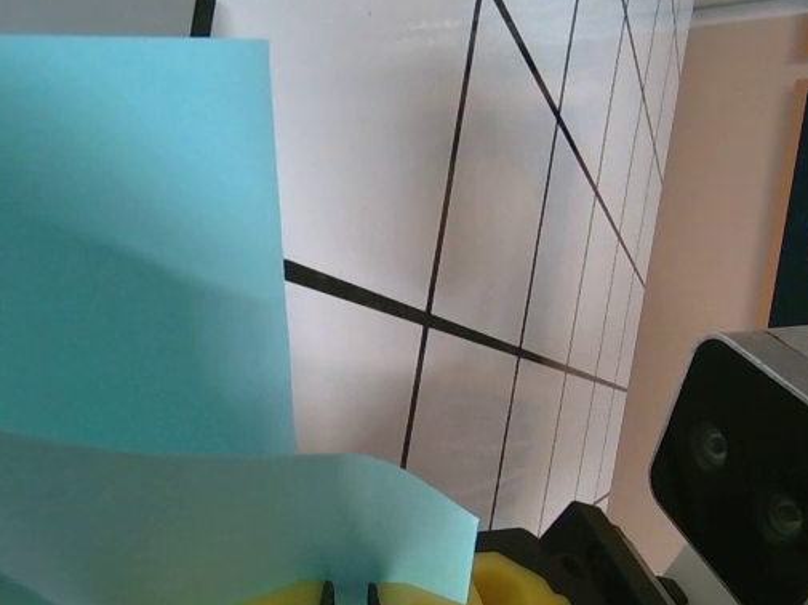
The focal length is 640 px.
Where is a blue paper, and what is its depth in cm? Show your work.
Location: (60, 232)
Edges: (63, 37), (63, 440)
Span in pixels = 440 - 37 = 403 px
Physical span ~ 5.0 cm
Distance from the camera = focal length * physical span / span in pixels = 640 * 5.0 / 403 = 7.9 cm
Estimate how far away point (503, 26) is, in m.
0.197
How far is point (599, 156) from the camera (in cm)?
34.6
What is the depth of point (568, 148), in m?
0.287
